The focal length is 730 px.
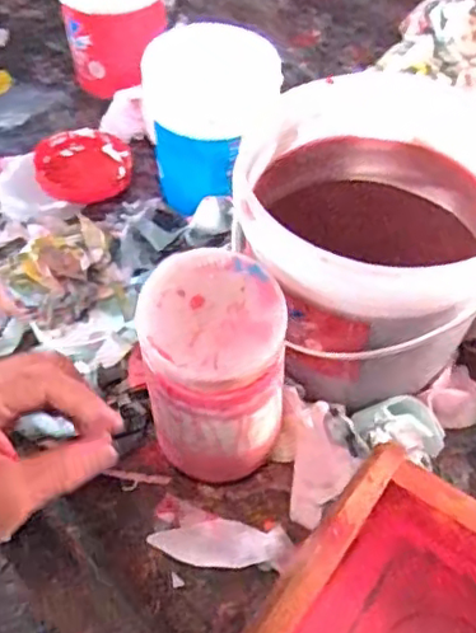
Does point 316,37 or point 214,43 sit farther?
point 316,37

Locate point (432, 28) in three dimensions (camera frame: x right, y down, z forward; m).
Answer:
(0.213, -0.317, 0.813)

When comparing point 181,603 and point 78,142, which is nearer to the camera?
point 181,603

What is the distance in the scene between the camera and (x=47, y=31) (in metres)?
0.89

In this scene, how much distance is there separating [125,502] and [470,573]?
244 mm

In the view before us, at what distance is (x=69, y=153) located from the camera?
0.74 m

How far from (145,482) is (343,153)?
299mm

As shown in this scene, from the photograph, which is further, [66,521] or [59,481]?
[66,521]

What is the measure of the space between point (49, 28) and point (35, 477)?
0.67 metres

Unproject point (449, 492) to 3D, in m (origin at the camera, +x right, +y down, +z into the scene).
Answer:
(0.143, 0.119, 0.499)

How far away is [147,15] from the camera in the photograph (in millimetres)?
762

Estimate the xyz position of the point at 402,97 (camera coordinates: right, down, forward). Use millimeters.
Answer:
(128, -171, 577)

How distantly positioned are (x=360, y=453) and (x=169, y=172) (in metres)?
0.32

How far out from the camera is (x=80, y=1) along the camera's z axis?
0.74 m

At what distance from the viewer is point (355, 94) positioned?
56.4 centimetres

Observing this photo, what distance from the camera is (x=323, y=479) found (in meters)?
0.54

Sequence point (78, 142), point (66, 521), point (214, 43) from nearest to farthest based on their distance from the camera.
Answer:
point (66, 521) → point (214, 43) → point (78, 142)

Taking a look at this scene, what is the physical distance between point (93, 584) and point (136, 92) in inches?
19.24

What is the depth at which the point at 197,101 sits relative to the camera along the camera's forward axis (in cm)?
73.6

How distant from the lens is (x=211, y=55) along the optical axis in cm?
68.4

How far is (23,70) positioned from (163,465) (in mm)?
538

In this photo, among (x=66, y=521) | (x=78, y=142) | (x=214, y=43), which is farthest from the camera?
(x=78, y=142)

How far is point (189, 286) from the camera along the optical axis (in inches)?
17.70
